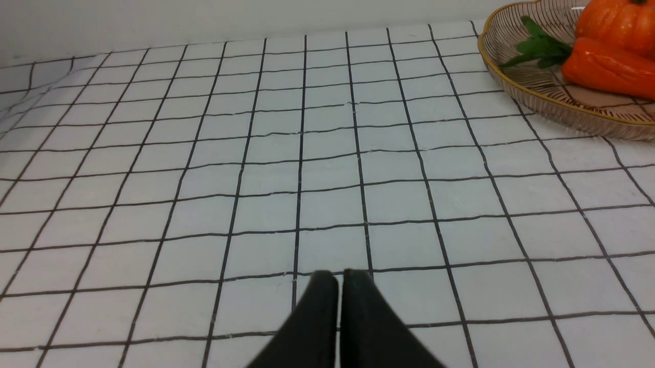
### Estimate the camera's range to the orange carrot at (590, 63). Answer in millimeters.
roughly 392 millimetres

